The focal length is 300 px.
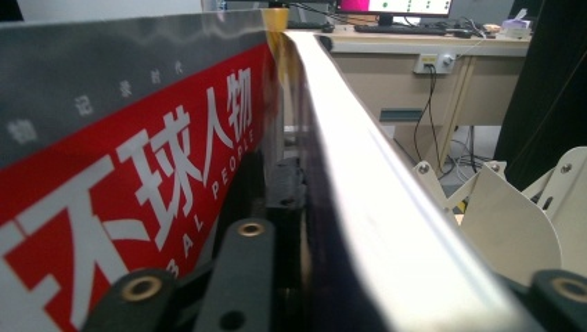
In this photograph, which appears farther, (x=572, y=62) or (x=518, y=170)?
(x=518, y=170)

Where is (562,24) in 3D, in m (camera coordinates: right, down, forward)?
(0.967, -0.511, 1.077)

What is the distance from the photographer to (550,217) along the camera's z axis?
0.993 ft

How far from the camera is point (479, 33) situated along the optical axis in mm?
1484

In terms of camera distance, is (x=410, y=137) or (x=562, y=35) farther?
(x=410, y=137)

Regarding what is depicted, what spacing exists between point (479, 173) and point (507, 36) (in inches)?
66.86

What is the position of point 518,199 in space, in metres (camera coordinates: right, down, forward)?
(0.175, 0.027, 0.232)

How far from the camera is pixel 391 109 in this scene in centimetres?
150.4

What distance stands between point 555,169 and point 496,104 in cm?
152.3

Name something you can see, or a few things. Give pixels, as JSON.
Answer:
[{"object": "red-titled magazine", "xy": [139, 172]}, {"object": "dark glossy book", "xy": [360, 208]}]

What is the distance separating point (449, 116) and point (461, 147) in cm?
47.0

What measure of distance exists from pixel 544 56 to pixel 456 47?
33.6cm

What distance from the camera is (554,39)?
3.620 feet

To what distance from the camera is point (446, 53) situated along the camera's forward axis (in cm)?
137.3

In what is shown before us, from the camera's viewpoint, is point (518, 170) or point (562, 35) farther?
point (518, 170)

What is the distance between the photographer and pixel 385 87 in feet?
4.73

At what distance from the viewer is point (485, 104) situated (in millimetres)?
1532

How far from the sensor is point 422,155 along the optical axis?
1.67m
